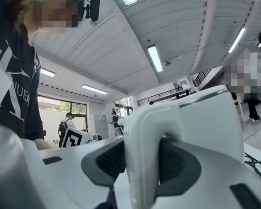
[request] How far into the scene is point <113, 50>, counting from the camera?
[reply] Roughly 179.7 centimeters.
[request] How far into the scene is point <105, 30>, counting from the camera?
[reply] Roughly 122.9 centimeters.
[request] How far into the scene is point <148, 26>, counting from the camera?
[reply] Roughly 122.3 centimeters.
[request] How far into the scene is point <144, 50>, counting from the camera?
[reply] Roughly 187.1 centimeters.
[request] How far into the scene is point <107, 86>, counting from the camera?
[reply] Roughly 341.2 centimeters.
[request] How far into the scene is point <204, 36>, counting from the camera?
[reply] Roughly 115.2 centimeters.
